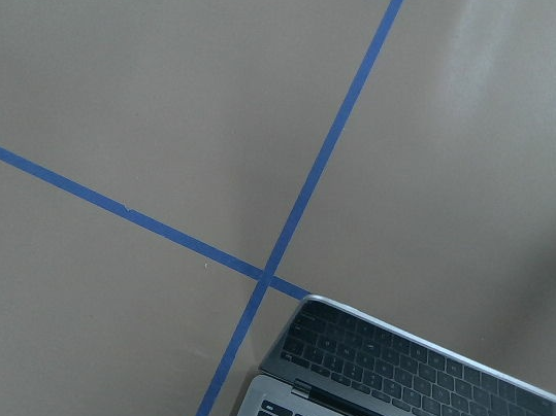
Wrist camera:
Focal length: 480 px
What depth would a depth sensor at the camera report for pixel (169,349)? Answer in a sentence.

It's about 40.9 cm away.

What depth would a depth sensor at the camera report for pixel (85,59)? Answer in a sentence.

It's about 43.3 cm away.

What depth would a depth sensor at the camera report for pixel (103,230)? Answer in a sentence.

It's about 41.9 cm away.

